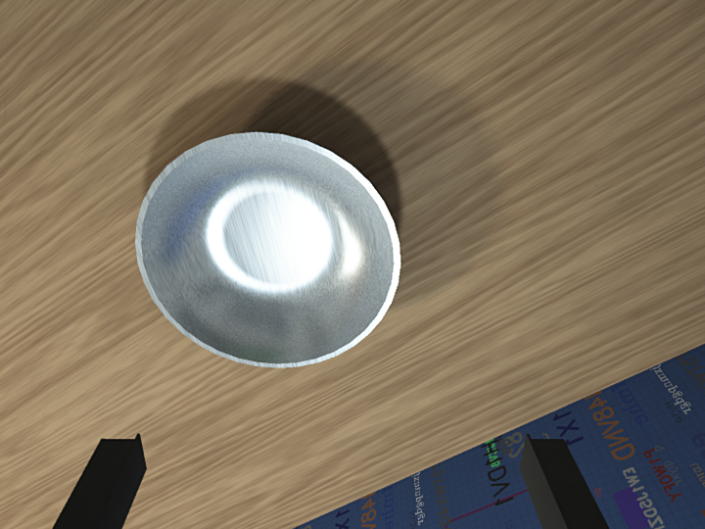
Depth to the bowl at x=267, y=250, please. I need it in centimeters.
approx. 31.0 centimeters
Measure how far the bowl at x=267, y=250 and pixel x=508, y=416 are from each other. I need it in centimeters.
approx. 20.1 centimeters
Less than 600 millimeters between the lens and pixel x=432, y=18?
yes
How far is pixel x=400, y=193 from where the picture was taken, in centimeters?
approx. 29.7 centimeters
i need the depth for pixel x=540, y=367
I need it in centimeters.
approx. 35.0 centimeters
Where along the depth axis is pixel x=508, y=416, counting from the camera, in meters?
approx. 0.371 meters
